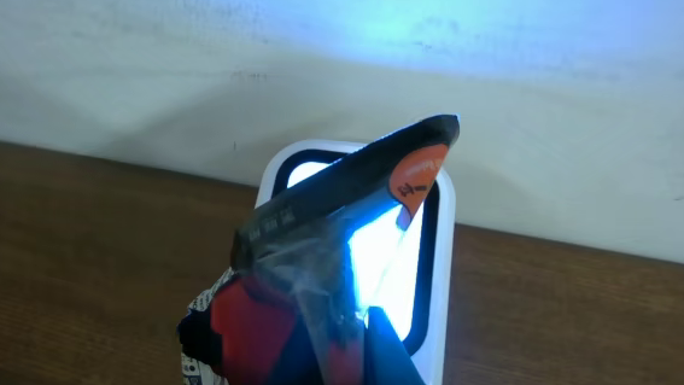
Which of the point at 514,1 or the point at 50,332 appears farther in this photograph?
the point at 50,332

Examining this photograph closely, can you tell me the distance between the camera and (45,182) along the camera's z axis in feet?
0.975

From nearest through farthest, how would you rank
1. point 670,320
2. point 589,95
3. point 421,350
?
point 421,350, point 589,95, point 670,320

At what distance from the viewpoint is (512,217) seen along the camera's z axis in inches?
9.95

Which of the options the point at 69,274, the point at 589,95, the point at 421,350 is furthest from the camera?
the point at 69,274

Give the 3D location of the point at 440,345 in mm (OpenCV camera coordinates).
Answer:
(39, 60, 155)

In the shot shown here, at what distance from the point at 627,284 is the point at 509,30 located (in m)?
0.177

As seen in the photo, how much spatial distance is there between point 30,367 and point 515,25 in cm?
29.8

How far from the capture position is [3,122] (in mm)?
310

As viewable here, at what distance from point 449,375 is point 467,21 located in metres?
0.174

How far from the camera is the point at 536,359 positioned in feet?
0.692

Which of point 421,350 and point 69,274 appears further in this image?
point 69,274

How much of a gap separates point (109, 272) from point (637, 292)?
325 millimetres

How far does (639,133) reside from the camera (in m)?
0.184

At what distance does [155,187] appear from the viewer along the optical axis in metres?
0.291

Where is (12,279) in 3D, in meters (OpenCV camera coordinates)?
(-0.209, 0.055, 0.247)

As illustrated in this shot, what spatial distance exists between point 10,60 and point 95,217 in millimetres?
115

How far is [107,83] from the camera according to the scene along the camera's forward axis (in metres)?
0.246

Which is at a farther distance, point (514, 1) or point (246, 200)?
point (246, 200)

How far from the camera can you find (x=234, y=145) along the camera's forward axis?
10.33 inches

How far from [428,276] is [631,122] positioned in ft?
0.400

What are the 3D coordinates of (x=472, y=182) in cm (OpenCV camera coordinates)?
(7.9, -0.6, 23.6)

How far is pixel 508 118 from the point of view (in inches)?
7.69
